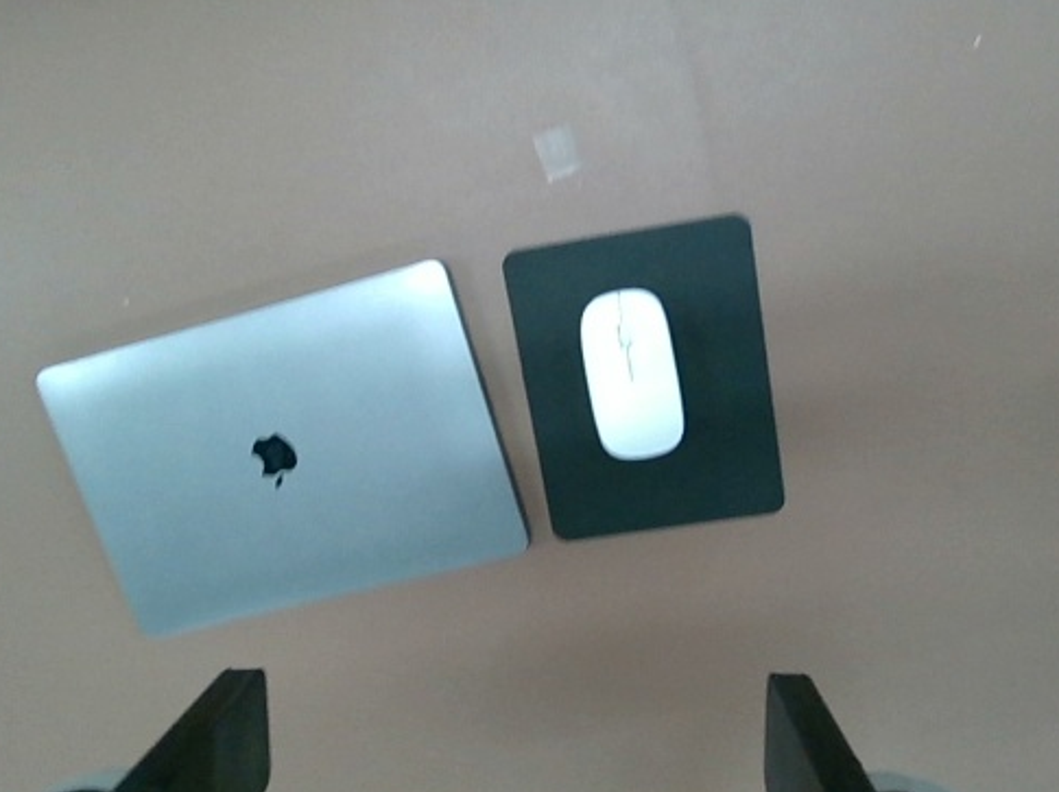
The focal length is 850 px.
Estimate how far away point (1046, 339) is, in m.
0.551
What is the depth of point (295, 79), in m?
0.543
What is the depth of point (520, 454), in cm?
59.1
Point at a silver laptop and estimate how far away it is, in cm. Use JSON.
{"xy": [300, 450], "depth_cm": 59.1}
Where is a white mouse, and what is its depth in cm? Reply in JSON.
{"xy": [625, 337], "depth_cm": 56.5}
